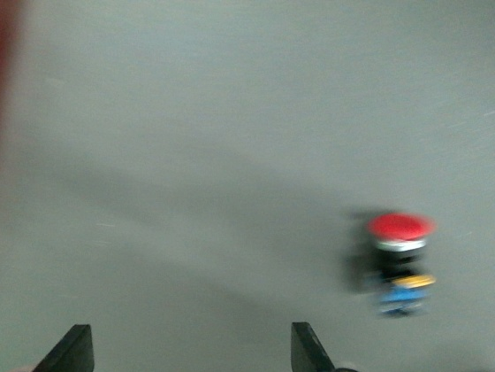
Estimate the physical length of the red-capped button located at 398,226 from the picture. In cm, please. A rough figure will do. 5
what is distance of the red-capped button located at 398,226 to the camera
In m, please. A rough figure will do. 0.26
